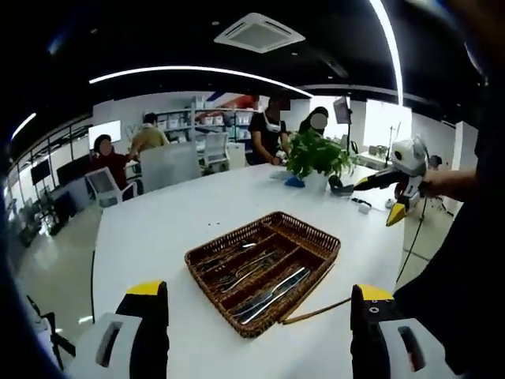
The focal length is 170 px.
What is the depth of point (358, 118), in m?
3.898
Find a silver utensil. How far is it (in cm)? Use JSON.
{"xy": [248, 312], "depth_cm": 28.2}
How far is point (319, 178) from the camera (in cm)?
84.3
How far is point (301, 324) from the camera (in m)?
0.263
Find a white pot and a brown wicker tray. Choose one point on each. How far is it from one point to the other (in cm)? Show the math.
White pot: at (316, 181), depth ~ 85.9 cm
Brown wicker tray: at (288, 238), depth ~ 44.8 cm
Gap across the image ~ 31.0 cm
Depth gap = 85.9 - 44.8 = 41.1 cm
Straight-line distance = sqrt(gap across the image**2 + depth gap**2) = sqrt(31.0**2 + 41.1**2) = 51.5 cm
